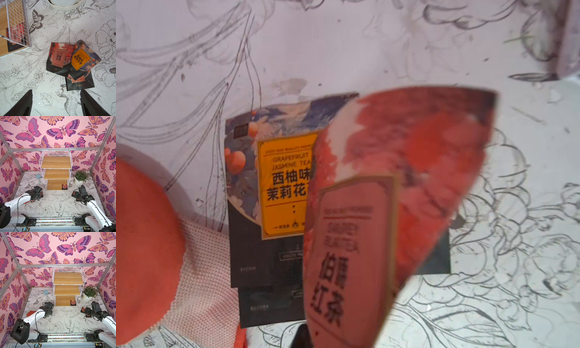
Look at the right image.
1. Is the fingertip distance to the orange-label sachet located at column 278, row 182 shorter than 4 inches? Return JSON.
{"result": true}
